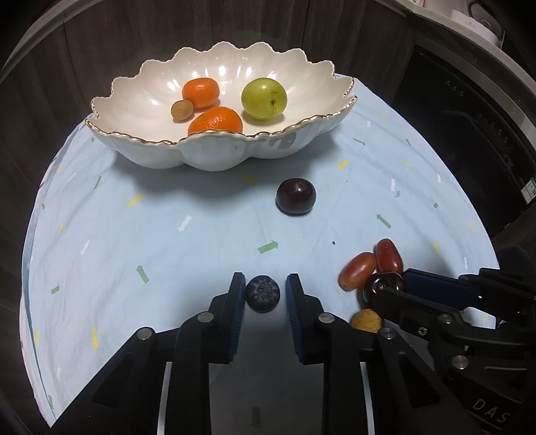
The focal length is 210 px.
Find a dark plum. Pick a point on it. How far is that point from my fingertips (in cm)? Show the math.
Where the fingertips would meet: pixel (265, 281), depth ≈ 13.1 cm
Dark plum: pixel (296, 194), depth ≈ 14.0 cm
Forward = object depth − fingertip depth = 14.0 − 13.1 = 0.9 cm
Right of the fingertips ≈ 2.2 cm
Down from the fingertips ≈ -5.8 cm
Straight-line distance = √(forward² + right² + down²) = √(0.9² + 2.2² + (-5.8)²) = 6.3 cm
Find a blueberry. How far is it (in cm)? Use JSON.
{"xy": [263, 295], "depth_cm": 11.1}
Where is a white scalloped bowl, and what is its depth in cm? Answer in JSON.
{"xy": [133, 119], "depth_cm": 17.9}
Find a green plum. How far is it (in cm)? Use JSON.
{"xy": [263, 95], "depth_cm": 17.2}
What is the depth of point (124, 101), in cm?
17.0
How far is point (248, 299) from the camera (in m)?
0.113
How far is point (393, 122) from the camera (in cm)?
24.2
